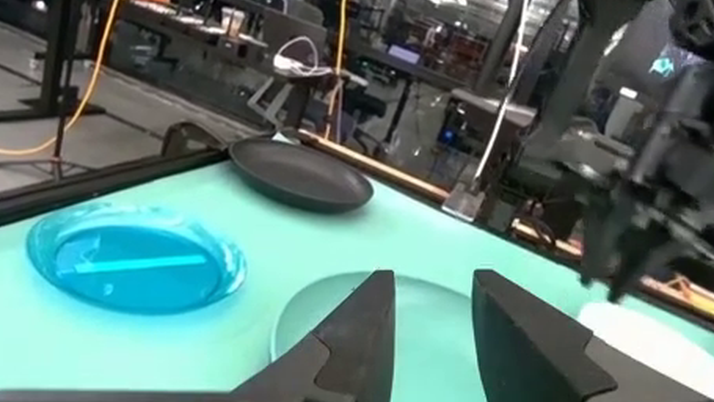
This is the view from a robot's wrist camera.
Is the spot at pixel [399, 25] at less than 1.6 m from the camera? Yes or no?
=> No.
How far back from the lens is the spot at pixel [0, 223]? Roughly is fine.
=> It's about 0.4 m away.
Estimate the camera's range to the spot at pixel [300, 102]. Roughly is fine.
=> Estimated at 2.5 m.
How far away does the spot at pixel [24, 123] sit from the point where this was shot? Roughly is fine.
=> Estimated at 2.5 m.
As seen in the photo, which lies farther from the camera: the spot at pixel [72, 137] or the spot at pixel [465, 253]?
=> Looks like the spot at pixel [72, 137].
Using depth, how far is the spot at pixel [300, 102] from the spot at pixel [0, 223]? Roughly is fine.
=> My estimate is 2.1 m.
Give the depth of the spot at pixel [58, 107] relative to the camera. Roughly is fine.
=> Roughly 2.7 m from the viewpoint.
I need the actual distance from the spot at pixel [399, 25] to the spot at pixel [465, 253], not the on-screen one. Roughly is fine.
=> Approximately 3.0 m.
